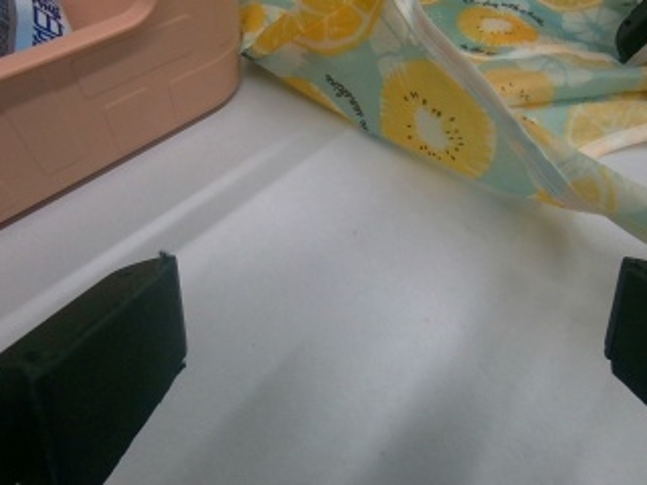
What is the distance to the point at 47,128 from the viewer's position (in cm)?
13.5

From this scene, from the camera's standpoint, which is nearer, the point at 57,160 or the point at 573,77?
the point at 57,160

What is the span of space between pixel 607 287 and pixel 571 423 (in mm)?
54

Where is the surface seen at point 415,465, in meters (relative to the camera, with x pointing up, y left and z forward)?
(-0.059, -0.025, 0.115)

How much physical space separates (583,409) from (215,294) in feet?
0.383

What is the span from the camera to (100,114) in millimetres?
145

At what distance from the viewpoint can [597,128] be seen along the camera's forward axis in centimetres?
19.6

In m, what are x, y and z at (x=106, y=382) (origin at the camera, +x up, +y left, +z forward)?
(-0.021, 0.032, 0.067)

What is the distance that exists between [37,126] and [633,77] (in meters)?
0.263

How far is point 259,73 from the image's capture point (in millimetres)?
204

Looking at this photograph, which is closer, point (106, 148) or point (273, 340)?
point (273, 340)

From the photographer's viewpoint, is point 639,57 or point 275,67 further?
point 639,57

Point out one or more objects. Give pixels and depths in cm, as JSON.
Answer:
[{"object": "basket wall", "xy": [77, 104], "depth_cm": 13.7}]

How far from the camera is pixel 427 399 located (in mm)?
125

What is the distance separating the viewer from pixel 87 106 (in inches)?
5.50

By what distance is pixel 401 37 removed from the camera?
0.147 metres

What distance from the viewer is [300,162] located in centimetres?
17.4

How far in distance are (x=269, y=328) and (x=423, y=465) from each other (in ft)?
0.190
